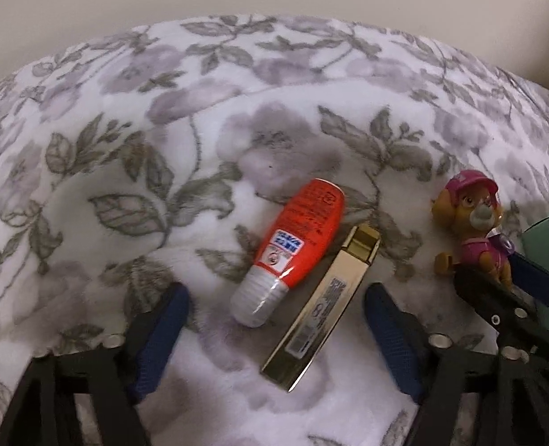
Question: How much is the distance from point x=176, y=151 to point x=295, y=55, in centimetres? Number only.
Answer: 12.9

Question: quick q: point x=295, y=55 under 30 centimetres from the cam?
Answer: Yes.

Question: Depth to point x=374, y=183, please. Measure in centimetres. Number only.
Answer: 15.1

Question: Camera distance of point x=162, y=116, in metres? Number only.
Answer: 0.164

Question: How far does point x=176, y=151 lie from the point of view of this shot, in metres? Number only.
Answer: 0.148

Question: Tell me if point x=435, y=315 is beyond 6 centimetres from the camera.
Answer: Yes.

